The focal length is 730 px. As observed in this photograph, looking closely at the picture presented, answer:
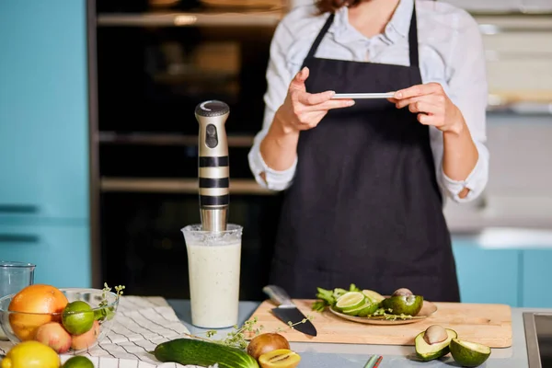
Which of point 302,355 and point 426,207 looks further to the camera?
point 426,207

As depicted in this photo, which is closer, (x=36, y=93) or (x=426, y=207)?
(x=426, y=207)

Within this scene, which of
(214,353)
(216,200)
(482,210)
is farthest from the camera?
(482,210)

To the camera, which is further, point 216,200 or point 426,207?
point 426,207

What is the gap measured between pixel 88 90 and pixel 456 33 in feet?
4.48

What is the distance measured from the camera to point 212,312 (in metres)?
1.27

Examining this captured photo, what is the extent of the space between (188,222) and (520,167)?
1349 millimetres

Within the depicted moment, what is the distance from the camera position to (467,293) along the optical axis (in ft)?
7.91

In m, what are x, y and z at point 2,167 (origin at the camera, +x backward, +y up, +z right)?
(-2.56, 0.06, -0.97)

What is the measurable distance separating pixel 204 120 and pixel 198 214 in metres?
1.31

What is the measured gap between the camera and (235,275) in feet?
4.24

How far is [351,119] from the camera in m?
1.71

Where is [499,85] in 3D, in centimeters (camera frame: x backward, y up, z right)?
(-269, 37, 83)

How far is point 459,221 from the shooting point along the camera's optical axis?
2816 millimetres

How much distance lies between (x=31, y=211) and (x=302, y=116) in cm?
148

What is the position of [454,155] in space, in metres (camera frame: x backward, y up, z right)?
(-1.48, 0.06, 0.36)

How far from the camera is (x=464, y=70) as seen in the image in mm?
1607

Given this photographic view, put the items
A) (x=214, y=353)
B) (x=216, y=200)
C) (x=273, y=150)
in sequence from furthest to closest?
(x=273, y=150), (x=216, y=200), (x=214, y=353)

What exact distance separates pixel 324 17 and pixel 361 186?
44 centimetres

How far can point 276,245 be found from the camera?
5.70ft

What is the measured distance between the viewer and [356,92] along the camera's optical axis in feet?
5.54

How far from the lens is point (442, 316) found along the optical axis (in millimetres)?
1308

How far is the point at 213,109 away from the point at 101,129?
139 centimetres
